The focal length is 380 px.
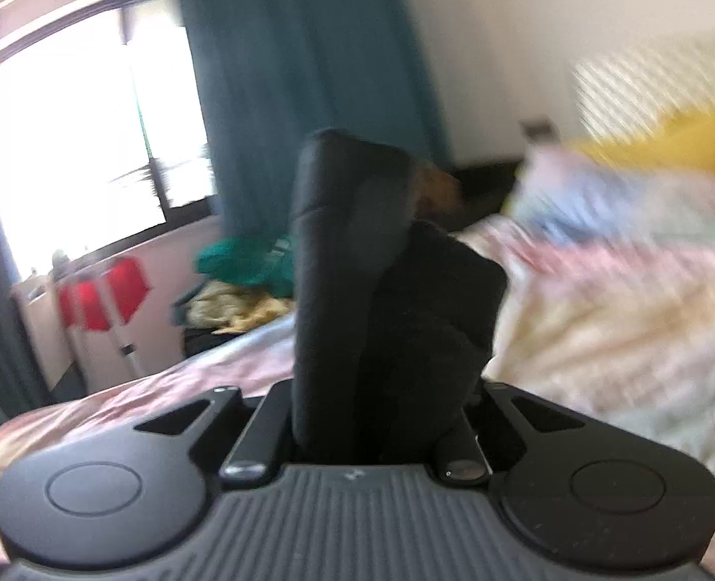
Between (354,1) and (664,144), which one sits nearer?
(664,144)

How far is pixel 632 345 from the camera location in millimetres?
361

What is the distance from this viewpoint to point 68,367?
1036 millimetres

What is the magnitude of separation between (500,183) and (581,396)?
1.45 m

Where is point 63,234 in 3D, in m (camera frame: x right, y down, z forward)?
(-1.527, -0.273, 1.514)

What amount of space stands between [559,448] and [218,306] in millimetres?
1494

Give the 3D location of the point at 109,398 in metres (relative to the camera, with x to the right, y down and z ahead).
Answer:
(-0.459, 0.205, 0.573)

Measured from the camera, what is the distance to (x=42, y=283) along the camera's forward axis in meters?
0.95

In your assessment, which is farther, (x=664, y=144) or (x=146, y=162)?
(x=146, y=162)

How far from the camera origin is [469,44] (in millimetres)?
1479

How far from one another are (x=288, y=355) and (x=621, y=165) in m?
0.92

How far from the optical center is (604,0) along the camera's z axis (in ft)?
2.54

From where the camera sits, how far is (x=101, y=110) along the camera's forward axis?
1.48 metres

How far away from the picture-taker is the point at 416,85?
182.9 centimetres

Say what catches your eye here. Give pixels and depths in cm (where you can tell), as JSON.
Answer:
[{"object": "bed", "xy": [602, 324], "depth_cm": 42.5}, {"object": "black garment", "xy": [375, 288]}, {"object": "yellow pillow", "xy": [677, 136]}]

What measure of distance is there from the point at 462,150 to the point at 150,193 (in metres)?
1.66

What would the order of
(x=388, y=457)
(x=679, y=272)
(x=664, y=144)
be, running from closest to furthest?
(x=388, y=457)
(x=679, y=272)
(x=664, y=144)

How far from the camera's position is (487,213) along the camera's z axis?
48.52 inches
